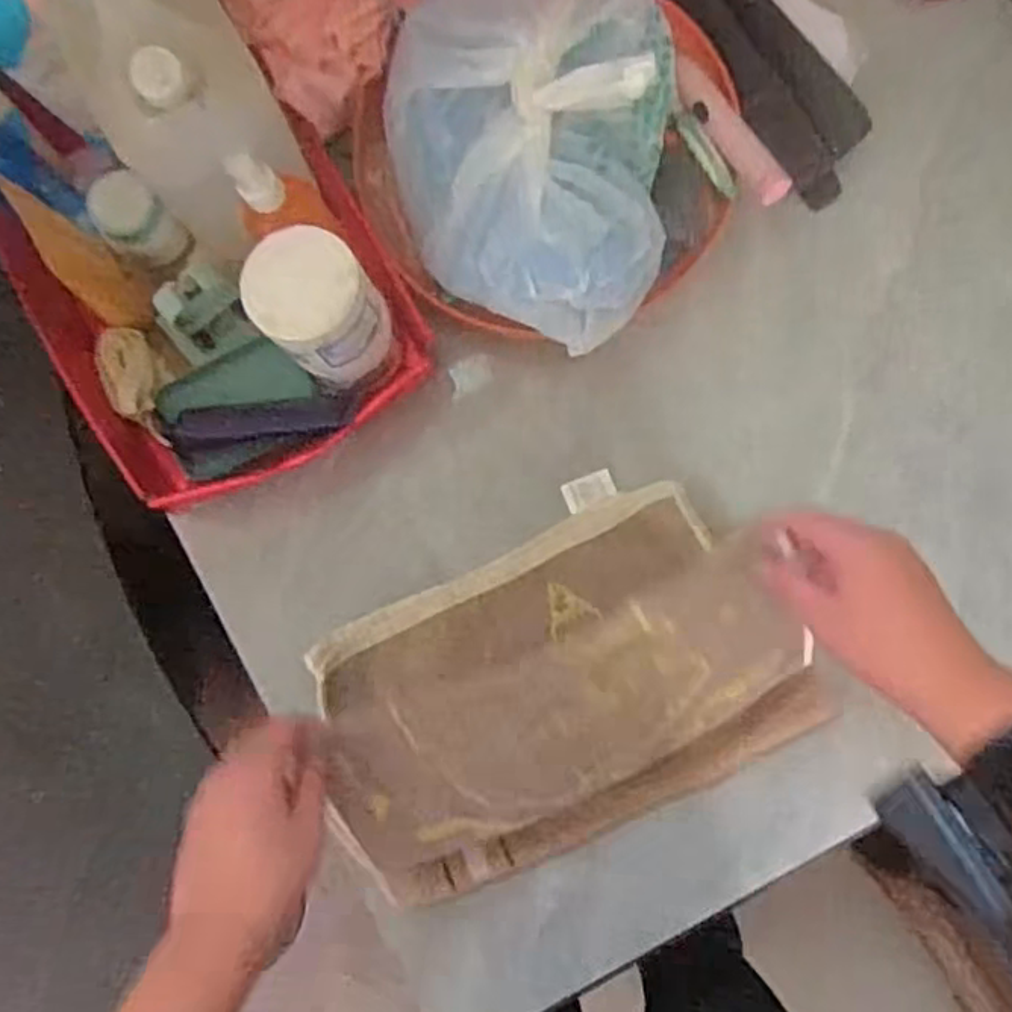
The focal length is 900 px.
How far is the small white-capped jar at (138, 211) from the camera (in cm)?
70.5
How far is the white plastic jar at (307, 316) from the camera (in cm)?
62.9
